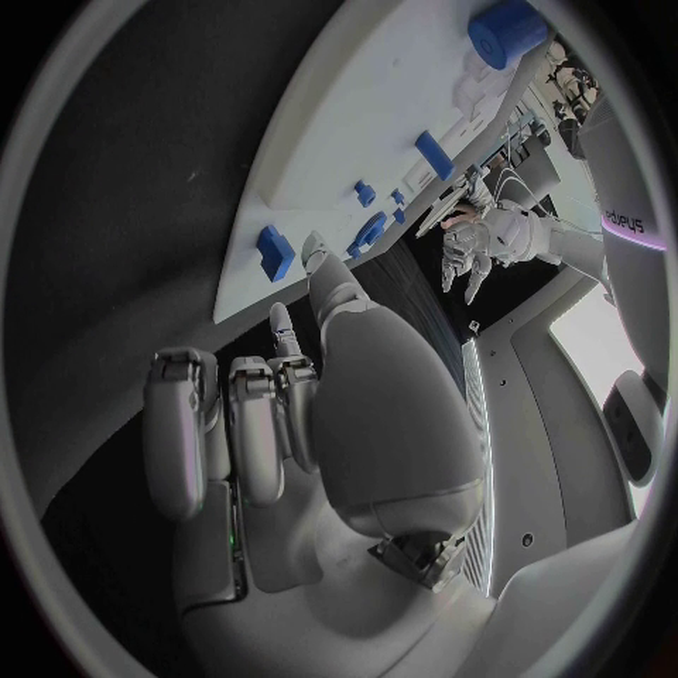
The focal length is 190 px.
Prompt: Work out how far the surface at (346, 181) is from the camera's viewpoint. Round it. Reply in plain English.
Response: The depth is 0.12 m.

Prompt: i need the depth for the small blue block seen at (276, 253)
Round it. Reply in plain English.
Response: Maybe 0.12 m.

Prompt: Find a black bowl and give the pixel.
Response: I don't see any black bowl in this image.

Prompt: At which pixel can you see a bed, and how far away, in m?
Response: I don't see the bed anywhere in the frame.

